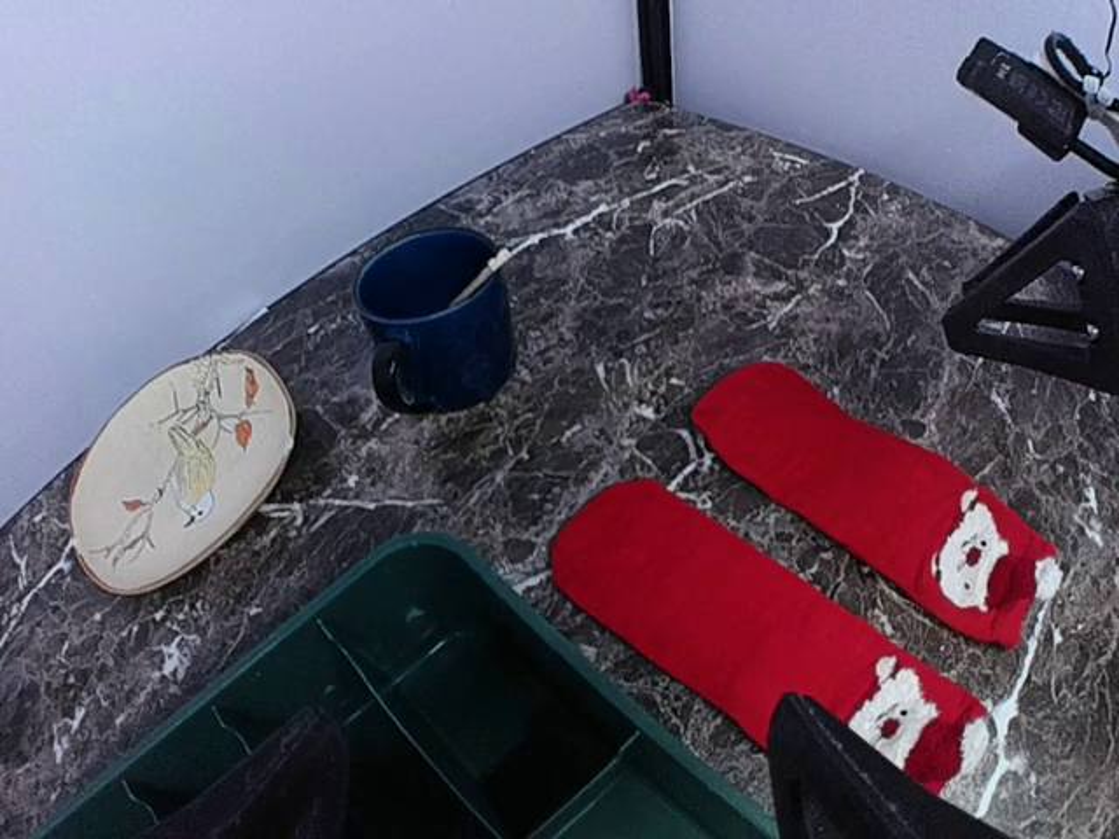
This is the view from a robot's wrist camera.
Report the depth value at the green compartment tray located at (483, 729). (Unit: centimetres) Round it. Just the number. 25
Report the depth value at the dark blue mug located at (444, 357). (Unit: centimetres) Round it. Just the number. 34
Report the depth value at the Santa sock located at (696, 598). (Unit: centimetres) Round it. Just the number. 28
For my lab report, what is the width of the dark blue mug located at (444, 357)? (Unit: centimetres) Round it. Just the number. 8
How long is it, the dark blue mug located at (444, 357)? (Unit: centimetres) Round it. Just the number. 11
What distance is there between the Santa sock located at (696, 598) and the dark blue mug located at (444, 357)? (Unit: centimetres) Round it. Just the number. 19
